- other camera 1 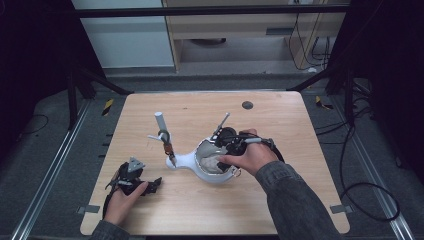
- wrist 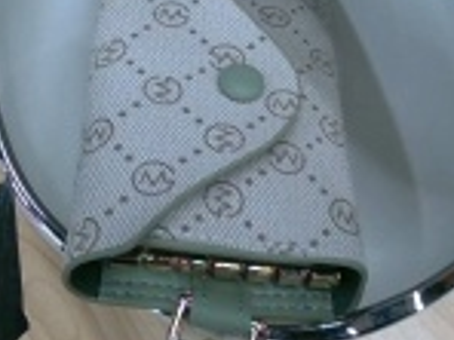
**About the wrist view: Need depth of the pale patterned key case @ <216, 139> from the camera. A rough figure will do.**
Its depth is about 141 mm.

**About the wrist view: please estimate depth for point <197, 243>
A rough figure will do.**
Maybe 133 mm.

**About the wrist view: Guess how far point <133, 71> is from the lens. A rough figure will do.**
Roughly 150 mm from the viewpoint.

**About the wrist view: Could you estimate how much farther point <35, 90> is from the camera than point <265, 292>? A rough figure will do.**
Just about 22 mm.

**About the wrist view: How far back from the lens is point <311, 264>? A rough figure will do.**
About 140 mm.

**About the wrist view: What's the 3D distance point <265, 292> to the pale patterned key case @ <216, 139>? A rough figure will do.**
Around 34 mm.

